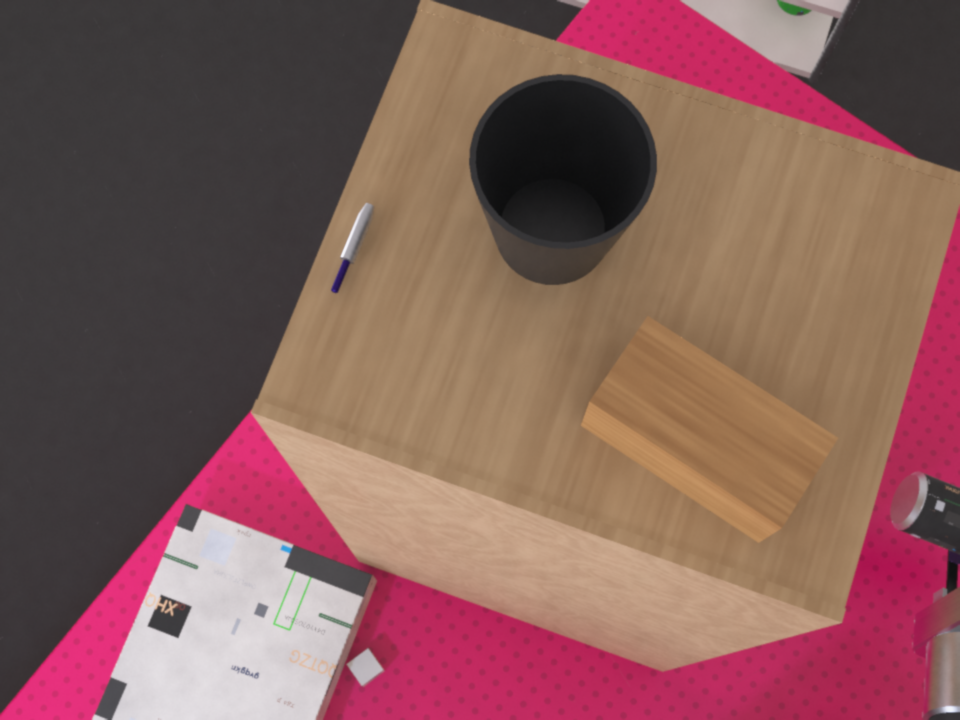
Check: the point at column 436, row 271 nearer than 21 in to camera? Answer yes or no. No
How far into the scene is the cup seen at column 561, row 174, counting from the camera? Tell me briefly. Maybe 27.5 in.
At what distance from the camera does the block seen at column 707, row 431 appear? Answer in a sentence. It's about 24.4 in away.
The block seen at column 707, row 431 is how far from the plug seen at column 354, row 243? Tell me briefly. approx 8.0 in
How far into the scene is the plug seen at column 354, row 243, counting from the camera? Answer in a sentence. It's roughly 27.2 in from the lens.
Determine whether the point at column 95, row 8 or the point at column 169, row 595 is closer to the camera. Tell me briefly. The point at column 169, row 595, it seems.
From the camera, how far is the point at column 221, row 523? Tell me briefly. Roughly 49.1 in from the viewpoint.
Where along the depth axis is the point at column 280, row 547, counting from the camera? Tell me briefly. Depth: 48.9 in.
